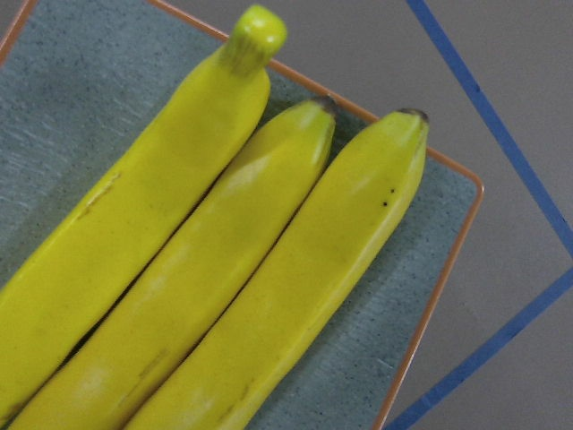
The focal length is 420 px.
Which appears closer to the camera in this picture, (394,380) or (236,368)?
(236,368)

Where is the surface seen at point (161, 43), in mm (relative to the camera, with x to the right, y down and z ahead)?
(-53, -74, 177)

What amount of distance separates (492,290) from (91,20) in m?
0.261

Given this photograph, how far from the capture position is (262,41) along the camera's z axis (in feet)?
0.463

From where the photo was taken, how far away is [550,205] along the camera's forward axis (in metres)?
0.267

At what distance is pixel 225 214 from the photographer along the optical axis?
0.164 metres

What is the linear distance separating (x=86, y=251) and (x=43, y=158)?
0.050 metres

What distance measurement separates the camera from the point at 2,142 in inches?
6.71

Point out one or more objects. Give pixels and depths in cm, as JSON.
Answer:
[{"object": "plate", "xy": [54, 107], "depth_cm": 17.4}]

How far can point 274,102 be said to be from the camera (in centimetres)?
18.1

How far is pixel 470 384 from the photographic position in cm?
25.8

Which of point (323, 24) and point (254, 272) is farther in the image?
point (323, 24)

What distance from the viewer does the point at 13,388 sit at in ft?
0.507

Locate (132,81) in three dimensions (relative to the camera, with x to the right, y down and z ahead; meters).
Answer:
(-0.066, -0.058, 0.179)

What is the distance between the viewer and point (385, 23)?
0.250 meters

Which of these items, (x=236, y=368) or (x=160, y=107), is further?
(x=160, y=107)

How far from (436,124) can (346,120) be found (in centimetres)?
9.7

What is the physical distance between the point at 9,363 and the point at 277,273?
10.4 centimetres
